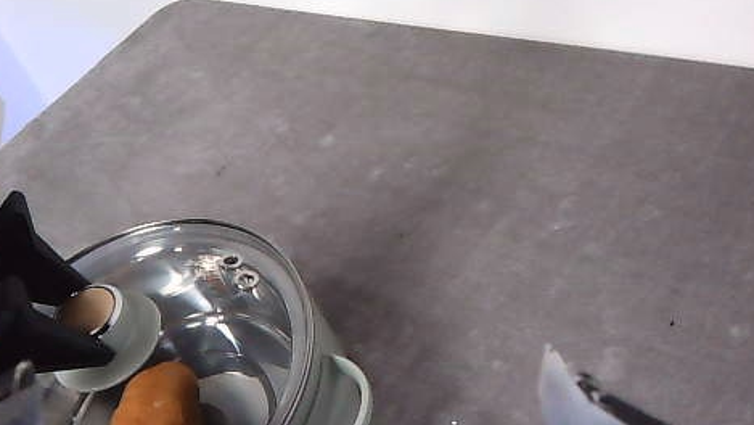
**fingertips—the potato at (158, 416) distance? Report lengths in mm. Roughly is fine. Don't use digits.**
Three hundred fifty millimetres.

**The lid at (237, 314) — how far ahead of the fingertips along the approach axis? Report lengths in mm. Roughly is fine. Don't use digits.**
Three hundred fifty-six millimetres.

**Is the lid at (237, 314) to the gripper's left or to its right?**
Left.

